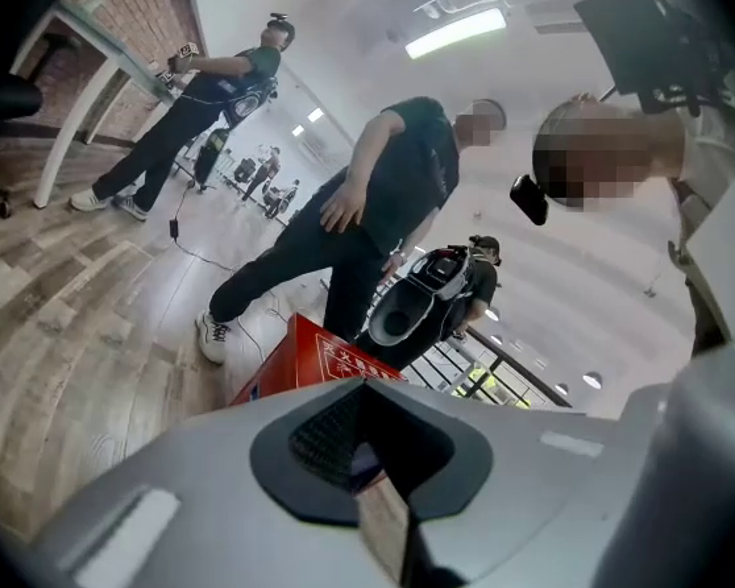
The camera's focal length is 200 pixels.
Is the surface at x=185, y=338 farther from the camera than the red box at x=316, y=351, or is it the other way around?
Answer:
the surface at x=185, y=338
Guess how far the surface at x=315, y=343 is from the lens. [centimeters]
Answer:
30.0 centimeters
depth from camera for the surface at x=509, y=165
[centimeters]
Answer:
239.5 centimeters
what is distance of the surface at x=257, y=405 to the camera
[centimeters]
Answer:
7.2 centimeters
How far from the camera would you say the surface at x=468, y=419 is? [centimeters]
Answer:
6.6 centimeters
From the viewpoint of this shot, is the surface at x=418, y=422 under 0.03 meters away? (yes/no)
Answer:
no
